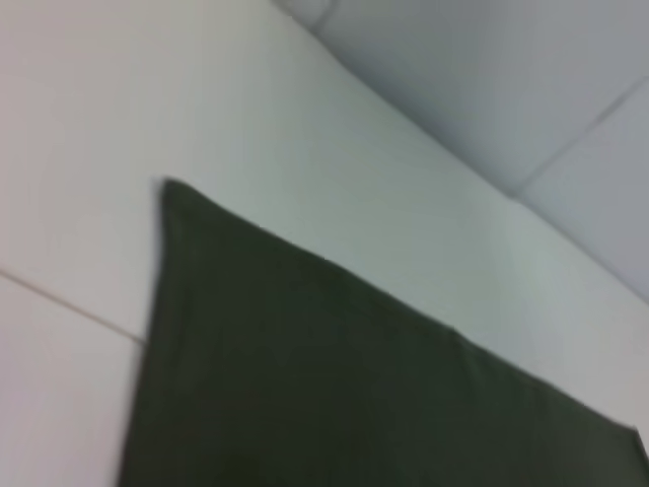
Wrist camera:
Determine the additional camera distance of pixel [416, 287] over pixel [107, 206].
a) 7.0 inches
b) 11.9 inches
a) 7.0 inches
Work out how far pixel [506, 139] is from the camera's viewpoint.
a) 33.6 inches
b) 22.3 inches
a) 33.6 inches
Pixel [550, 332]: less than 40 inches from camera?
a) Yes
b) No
a) Yes
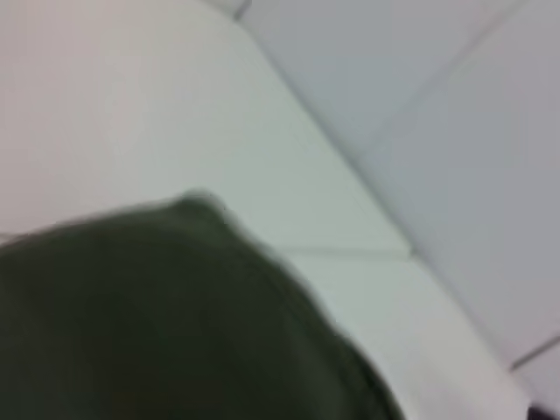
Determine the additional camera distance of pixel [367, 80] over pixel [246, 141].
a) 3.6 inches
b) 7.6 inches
b) 7.6 inches
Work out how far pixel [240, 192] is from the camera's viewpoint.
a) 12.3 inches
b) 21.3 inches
b) 21.3 inches
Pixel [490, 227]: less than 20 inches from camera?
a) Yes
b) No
b) No
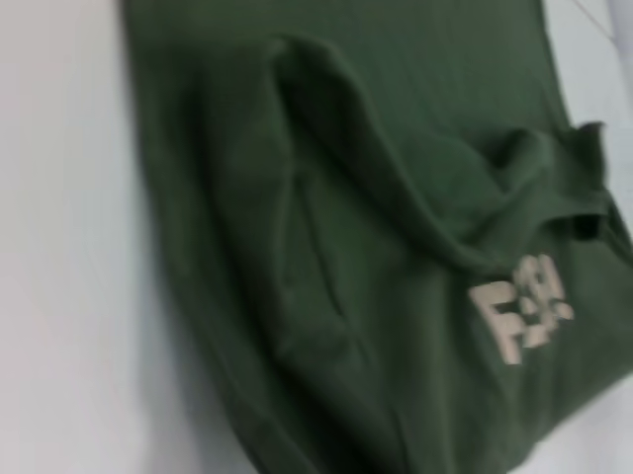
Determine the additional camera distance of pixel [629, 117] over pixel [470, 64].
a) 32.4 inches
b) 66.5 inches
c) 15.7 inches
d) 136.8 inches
c) 15.7 inches
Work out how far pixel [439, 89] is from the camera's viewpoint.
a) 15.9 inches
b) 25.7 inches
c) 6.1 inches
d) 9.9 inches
a) 15.9 inches
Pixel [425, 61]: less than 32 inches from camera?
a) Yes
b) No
a) Yes
